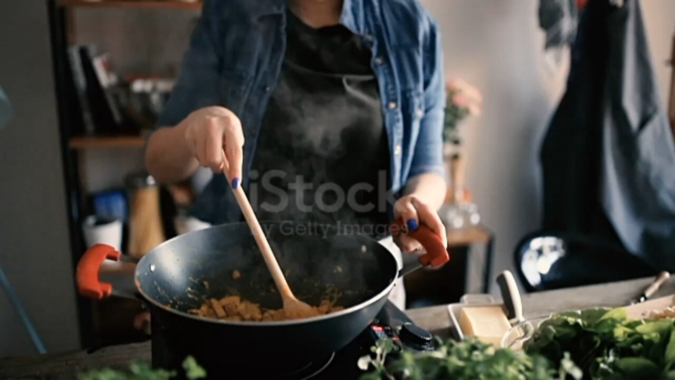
### The book on shelf at pixel (81,91) vs the black wok at pixel (214,278): how much deeper into the scene is the first? Use m. Use a full sentence.
Relative to the camera, the book on shelf at pixel (81,91) is deeper than the black wok at pixel (214,278) by 0.8 meters.

### Quick one: depth of the wooden spoon at pixel (269,256)? Use m. Use a full sentence.
The camera is separated from the wooden spoon at pixel (269,256) by 1.3 meters.

### Can you tell how far the fresh herb bunch at pixel (146,372) is from the camera? Use m. Use a full sentence.
Relative to the camera, the fresh herb bunch at pixel (146,372) sits at a depth of 0.9 meters.

### Which sits in front relative to the camera, the spot at (656,213) or the spot at (405,36)? Use a full sentence.
Between the spot at (656,213) and the spot at (405,36), the one closer to the camera is the spot at (405,36).

### Seen from the camera, which is farther off, the spot at (231,3) or the jar on shelf at pixel (144,214)? Use a full sentence.
Given the spot at (231,3) and the jar on shelf at pixel (144,214), the farther one from the lens is the jar on shelf at pixel (144,214).

### What's the camera depth reading for the spot at (355,57)? Use m. Tell me briefly.
The depth of the spot at (355,57) is 1.6 meters.

### Please compute the straight-line distance between the jar on shelf at pixel (144,214) and the black wok at pixel (214,278). Use m. Use a full sentence.
As the crow flies, the jar on shelf at pixel (144,214) to the black wok at pixel (214,278) is 1.0 meters.

